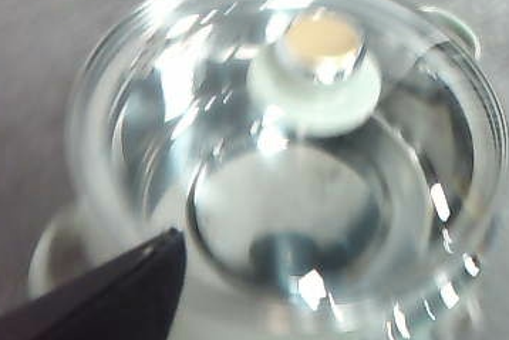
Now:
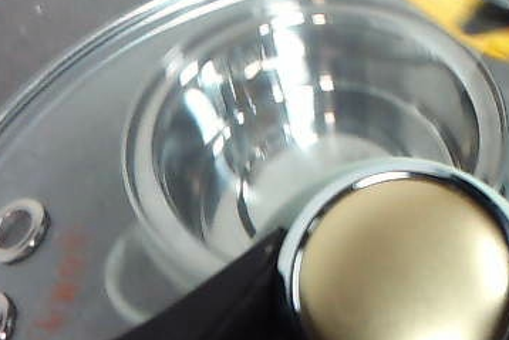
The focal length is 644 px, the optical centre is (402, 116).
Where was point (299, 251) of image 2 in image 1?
moved
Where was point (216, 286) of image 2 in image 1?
on the gripper
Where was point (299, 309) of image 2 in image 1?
moved
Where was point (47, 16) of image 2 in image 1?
out of view
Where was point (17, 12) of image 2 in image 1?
out of view
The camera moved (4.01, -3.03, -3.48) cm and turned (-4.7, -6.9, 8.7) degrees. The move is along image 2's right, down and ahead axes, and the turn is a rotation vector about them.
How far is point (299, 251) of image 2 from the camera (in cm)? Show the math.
Same point in image 1: it moved, so can't triangulate
Depth by eye: about 10.7 cm
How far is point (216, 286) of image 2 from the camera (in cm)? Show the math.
Same point in image 1: it moves with the camera, so can't triangulate
Depth by eye: about 10.2 cm
